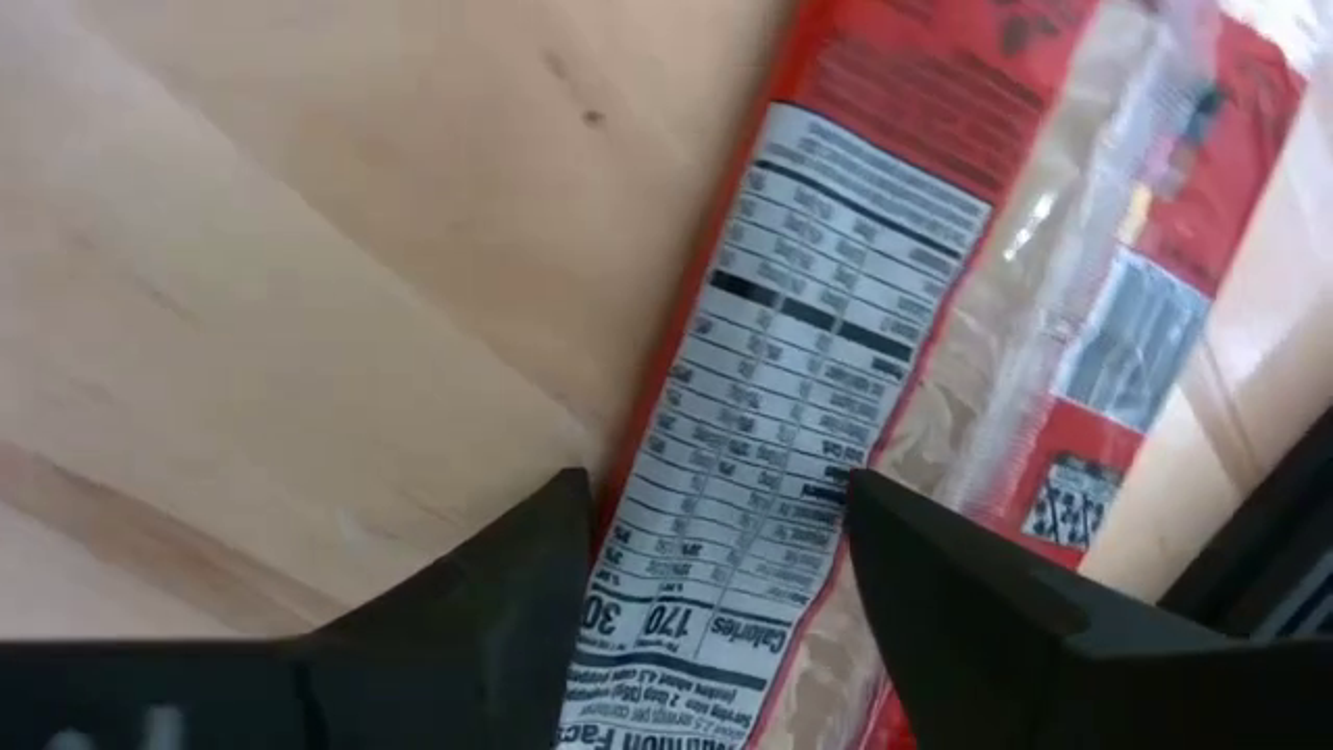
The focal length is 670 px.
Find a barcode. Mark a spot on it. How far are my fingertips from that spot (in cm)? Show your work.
Where the fingertips would meet: at (727, 492), depth ≈ 10.9 cm
Barcode: at (1127, 355), depth ≈ 13.1 cm
Ahead = object depth - fingertip depth = 13.1 - 10.9 = 2.2 cm
Right of the fingertips ≈ 8.1 cm
Down from the fingertips ≈ -2.3 cm
Total distance = √(ahead² + right² + down²) = √(2.2² + 8.1² + (-2.3)²) = 8.7 cm
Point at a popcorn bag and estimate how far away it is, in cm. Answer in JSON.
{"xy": [996, 176], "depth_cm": 11.0}
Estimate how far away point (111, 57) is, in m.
0.069
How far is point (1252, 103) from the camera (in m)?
0.126
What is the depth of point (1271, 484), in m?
0.161
